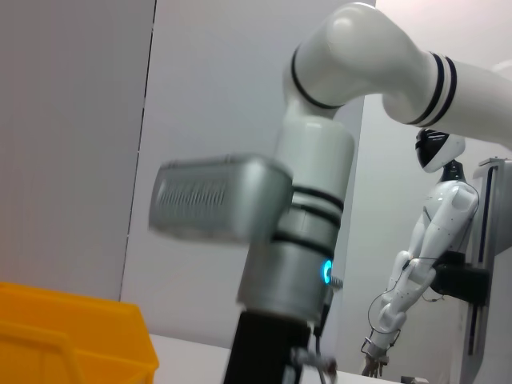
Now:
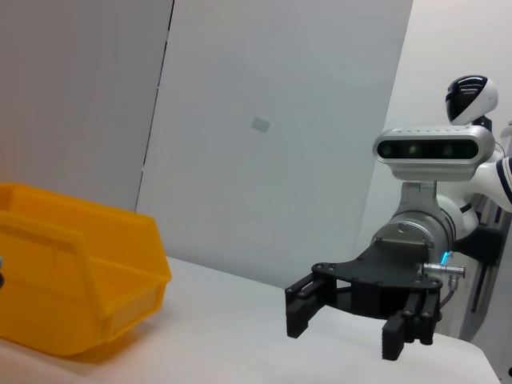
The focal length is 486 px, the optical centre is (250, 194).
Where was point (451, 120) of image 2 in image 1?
[423, 166]
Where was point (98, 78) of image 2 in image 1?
[78, 169]
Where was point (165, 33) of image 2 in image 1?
[139, 118]
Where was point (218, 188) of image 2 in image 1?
[202, 261]
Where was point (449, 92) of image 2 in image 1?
[417, 140]
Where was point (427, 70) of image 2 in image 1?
[395, 121]
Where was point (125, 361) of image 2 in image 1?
out of view
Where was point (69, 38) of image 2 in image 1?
[47, 137]
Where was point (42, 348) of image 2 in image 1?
out of view
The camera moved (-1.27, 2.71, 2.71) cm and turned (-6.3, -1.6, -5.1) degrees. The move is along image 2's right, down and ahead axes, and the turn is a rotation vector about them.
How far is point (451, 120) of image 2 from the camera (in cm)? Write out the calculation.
In image 1: (423, 166)
Lens distortion: small
With the camera's turn undone = (423, 166) rotated by (6.3, 1.6, 5.1) degrees = (445, 128)
Disparity in y = 128 - 120 = 8 px, too small to triangulate
Depth by eye ≈ 194.3 cm
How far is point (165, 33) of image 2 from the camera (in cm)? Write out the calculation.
In image 1: (139, 118)
Lens distortion: small
With the camera's turn undone = (139, 118) rotated by (6.3, 1.6, 5.1) degrees = (160, 53)
Disparity in y = 53 - 33 = 20 px
Pixels from centre = 53 - 194 = -141 px
Depth = (focal length * move down - pixels from centre * move ahead) / disparity = (486 * 2.71 - (-141) * 2.71) / 20 = (1317.06 - (-382.11)) / 20 = 1699.17 / 20 = 85.0 cm
